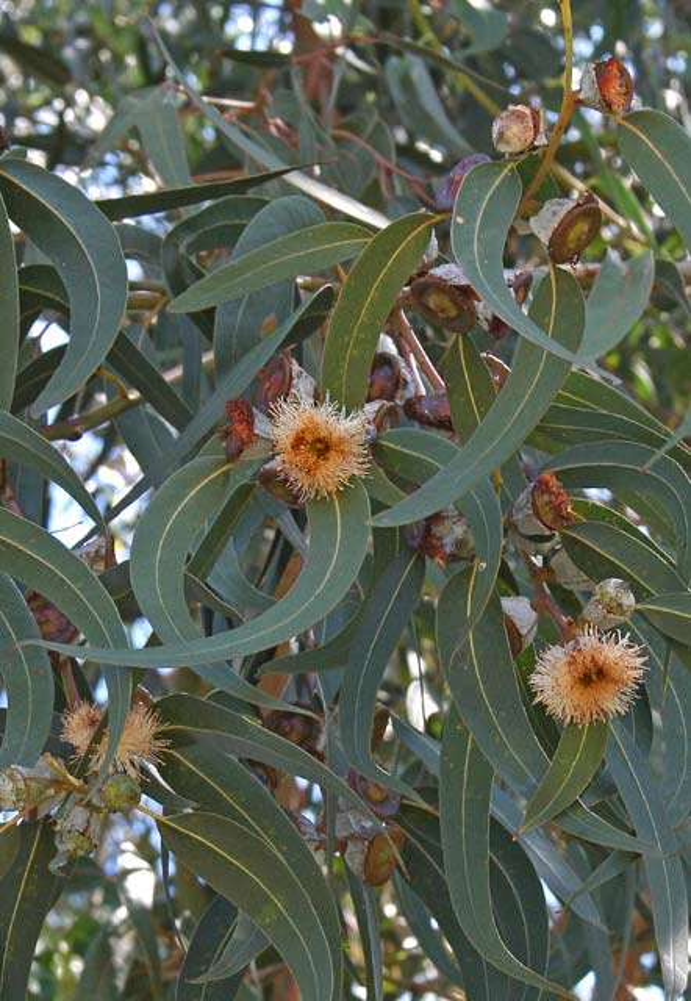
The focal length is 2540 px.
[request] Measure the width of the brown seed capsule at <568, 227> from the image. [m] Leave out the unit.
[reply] 0.020
